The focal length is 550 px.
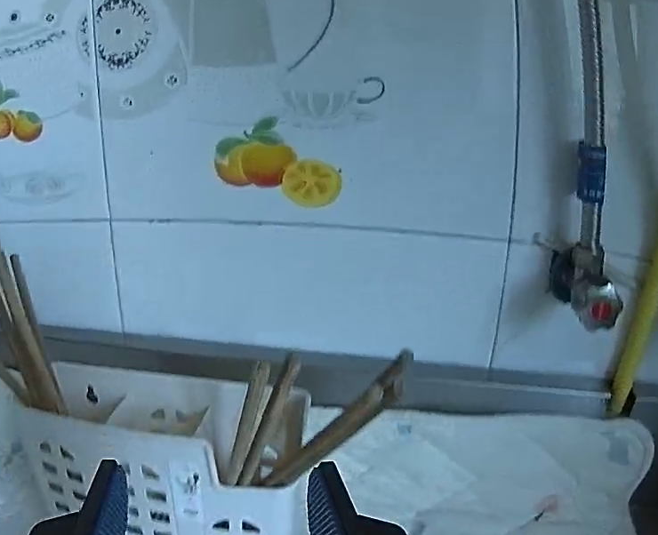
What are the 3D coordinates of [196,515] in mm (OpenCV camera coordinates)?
(-79, 154, 309)

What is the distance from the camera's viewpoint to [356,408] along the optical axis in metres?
0.23

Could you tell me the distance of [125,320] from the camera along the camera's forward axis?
1.563ft

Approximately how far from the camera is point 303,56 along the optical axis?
0.39 metres

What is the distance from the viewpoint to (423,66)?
1.244 feet

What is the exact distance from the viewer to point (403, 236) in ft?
1.38

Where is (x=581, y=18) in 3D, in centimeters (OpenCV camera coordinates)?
(17.7, -17.0, 31.6)

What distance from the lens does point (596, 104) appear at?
333 mm

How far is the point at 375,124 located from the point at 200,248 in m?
0.17

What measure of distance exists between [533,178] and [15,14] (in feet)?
1.47

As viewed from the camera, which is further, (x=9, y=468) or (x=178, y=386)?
(x=9, y=468)

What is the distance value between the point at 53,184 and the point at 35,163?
27 mm

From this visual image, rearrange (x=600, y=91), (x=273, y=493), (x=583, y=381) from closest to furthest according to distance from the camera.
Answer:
(x=273, y=493) < (x=600, y=91) < (x=583, y=381)

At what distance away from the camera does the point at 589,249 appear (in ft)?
1.20

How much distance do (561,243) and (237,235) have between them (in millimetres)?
258

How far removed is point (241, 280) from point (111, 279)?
0.402ft

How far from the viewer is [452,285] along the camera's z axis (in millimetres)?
428

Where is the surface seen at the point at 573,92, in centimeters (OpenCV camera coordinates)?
(18.8, -13.3, 36.8)

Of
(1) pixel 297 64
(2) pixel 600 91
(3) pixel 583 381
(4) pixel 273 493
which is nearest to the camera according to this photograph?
(4) pixel 273 493

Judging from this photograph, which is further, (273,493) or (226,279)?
(226,279)

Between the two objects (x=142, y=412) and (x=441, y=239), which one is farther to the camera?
(x=441, y=239)

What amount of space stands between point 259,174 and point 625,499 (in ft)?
1.42

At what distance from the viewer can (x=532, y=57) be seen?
36.5 centimetres
